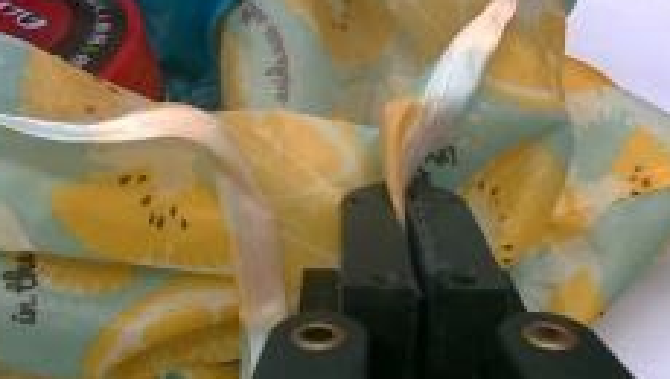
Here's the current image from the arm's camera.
**Nearer to camera: the point at (x=374, y=228), or the red-lidded tin seen at (x=53, y=18)?
1: the point at (x=374, y=228) 2: the red-lidded tin seen at (x=53, y=18)**
1

**Need to know how much deeper the point at (x=208, y=94) is than the point at (x=167, y=234).
1: 49mm 2: 87mm**
2

**Give the depth of the point at (x=53, y=13) relative to the camera.
1: 290mm 2: 136mm**
2

**Range to the point at (x=83, y=173)?
1: 133mm 2: 93mm 3: 65mm 4: 46mm**
2

**How much extra depth does the point at (x=214, y=74) have over the point at (x=324, y=290)?
1: 136mm 2: 88mm 3: 210mm 4: 326mm**
2

**What is the Euclidean distance between the point at (x=214, y=74) and the red-lidded tin seen at (x=53, y=18)?
1: 463mm 2: 221mm 3: 50mm 4: 105mm**
3

